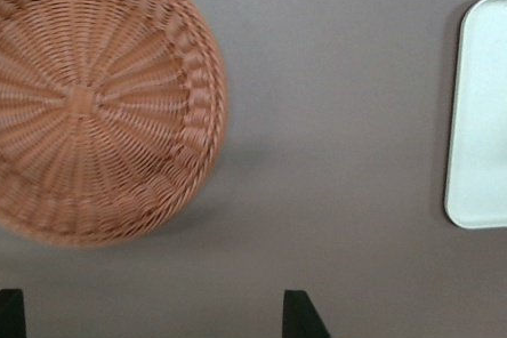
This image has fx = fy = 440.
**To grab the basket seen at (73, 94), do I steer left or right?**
Left

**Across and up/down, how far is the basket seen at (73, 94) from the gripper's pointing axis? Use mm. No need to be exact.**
Left 109 mm, then up 65 mm

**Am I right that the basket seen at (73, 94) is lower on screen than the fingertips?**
No

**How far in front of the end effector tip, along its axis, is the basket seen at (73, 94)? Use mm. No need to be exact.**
Around 318 mm

